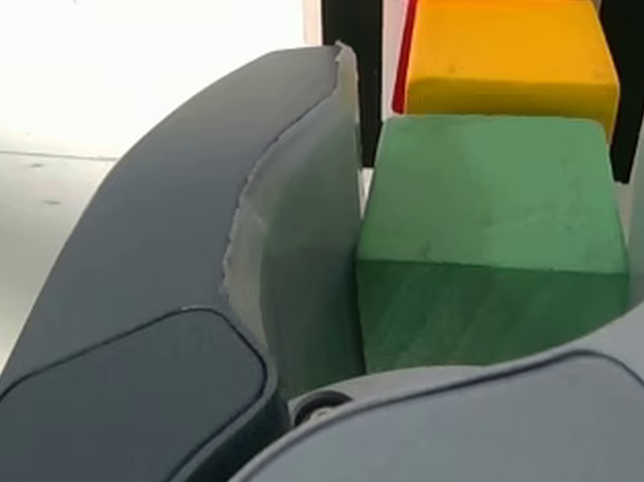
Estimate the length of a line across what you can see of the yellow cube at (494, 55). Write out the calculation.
True span ≈ 4.0 cm
Edges: (411, 45), (614, 70)
Span in the image = √((614 - 411)² + (70 - 45)²) = 205 px
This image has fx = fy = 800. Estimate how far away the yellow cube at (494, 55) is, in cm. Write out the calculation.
Depth = focal length · true span / span in the image = 800 · 4.0 / 205 = 15.6 cm
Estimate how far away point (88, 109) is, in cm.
26.4
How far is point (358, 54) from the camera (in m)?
0.240
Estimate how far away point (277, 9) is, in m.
0.235
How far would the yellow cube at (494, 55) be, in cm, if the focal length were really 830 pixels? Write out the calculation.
Depth = focal length · true span / span in the image = 830 · 4.0 / 205 = 16.2 cm
